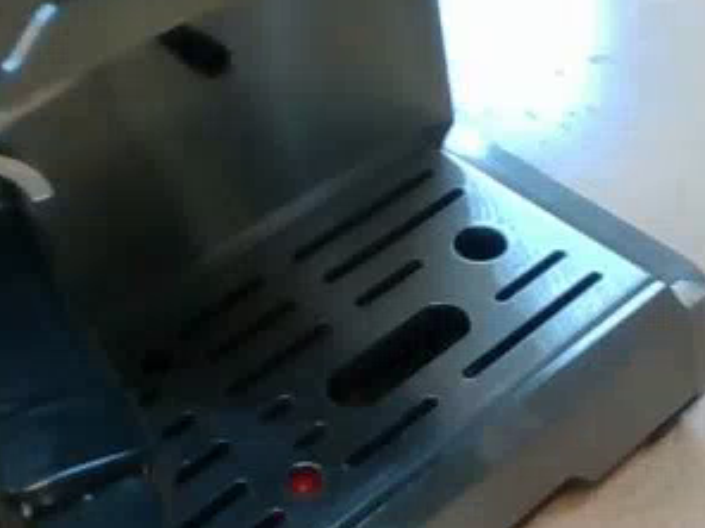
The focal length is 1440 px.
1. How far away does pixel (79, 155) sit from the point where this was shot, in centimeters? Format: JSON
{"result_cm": 42.1}
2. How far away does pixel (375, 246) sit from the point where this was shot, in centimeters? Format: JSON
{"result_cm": 48.5}
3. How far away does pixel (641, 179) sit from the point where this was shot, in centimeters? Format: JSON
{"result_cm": 59.9}
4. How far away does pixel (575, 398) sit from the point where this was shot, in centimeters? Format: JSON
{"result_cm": 43.8}
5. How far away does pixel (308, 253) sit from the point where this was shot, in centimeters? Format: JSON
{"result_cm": 48.3}
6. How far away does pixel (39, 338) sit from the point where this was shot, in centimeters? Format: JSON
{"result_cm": 25.5}
